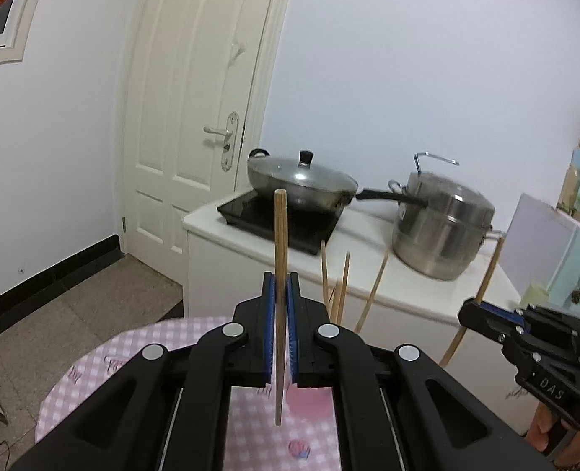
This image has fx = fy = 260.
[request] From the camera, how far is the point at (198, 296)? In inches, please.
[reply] 27.2 inches
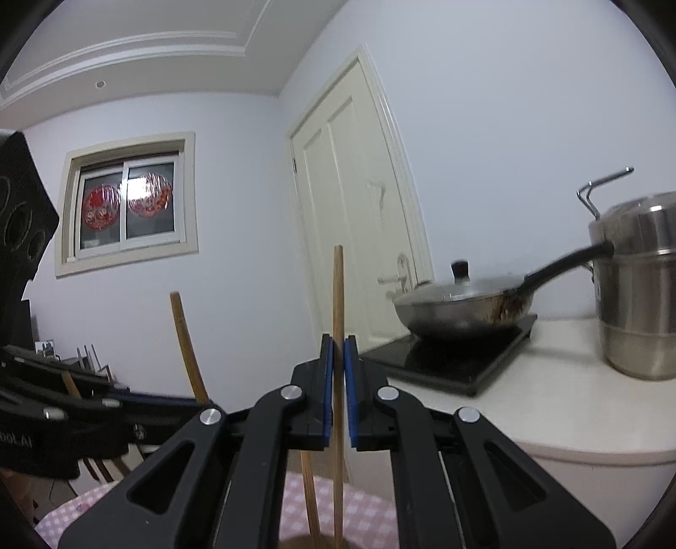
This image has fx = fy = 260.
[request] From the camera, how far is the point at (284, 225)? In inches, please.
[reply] 66.9 inches
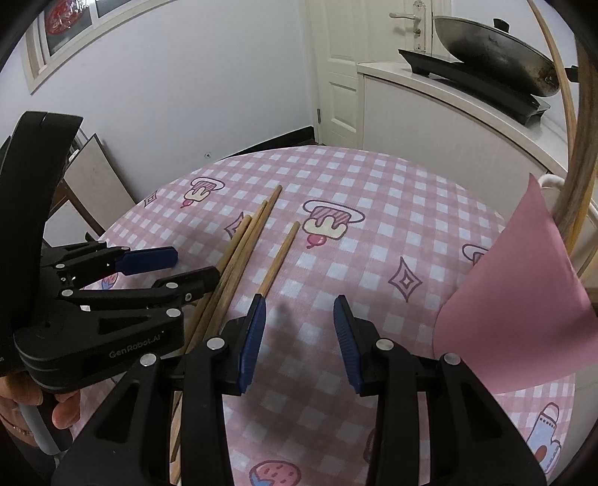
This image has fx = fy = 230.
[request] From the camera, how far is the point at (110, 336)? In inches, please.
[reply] 2.4 inches
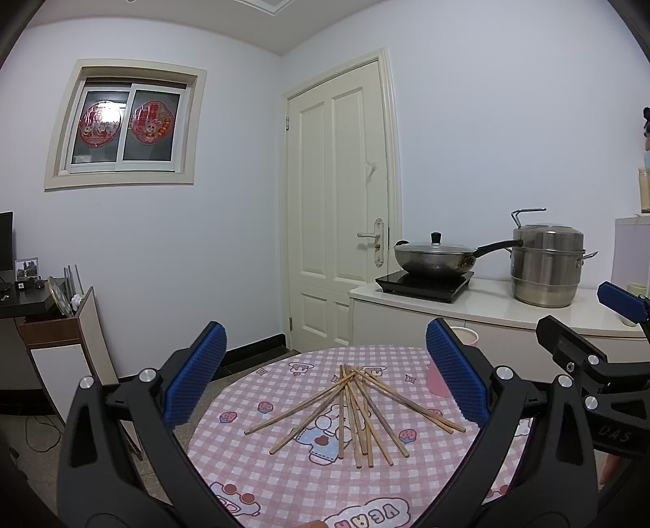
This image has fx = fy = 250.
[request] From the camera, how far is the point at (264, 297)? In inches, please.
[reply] 72.4 inches
